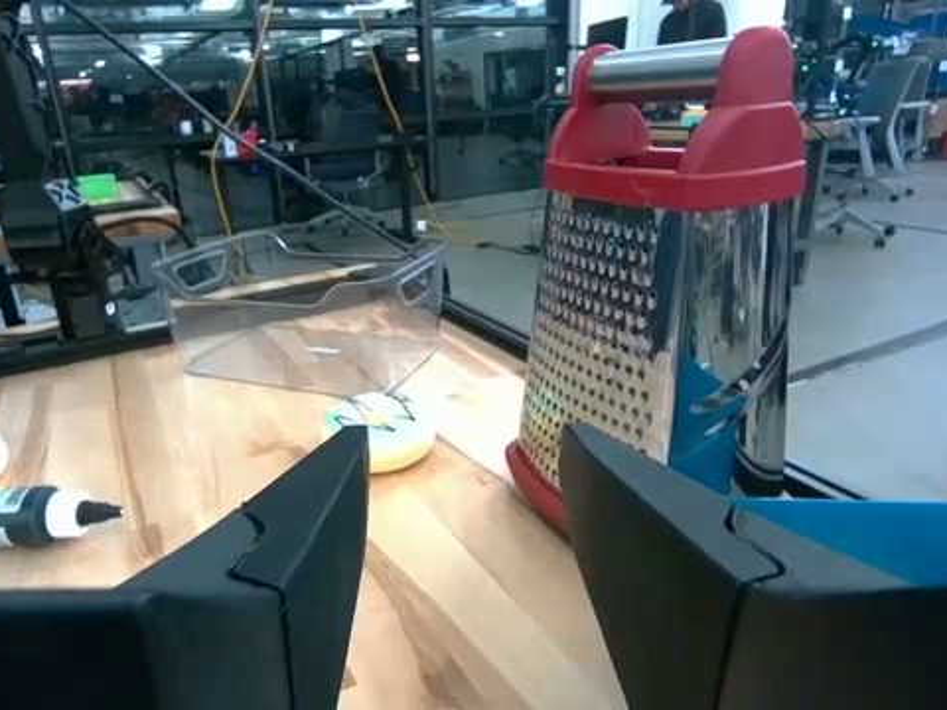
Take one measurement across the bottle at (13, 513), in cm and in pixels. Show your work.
Physical size ≈ 3.3 cm
Endpoints: (13, 489), (15, 544)
Apparent size = √((15 − 13)² + (544 − 489)²) = 55 px
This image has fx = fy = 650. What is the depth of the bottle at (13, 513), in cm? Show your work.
Depth = focal length × physical size ÷ apparent size = 650 × 3.3 ÷ 55 = 39.0 cm
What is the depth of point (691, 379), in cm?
28.5
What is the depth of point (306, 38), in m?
4.07
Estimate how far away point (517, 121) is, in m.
4.80
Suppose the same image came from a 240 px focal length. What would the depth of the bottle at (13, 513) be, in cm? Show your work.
Depth = focal length × physical size ÷ apparent size = 240 × 3.3 ÷ 55 = 14.4 cm
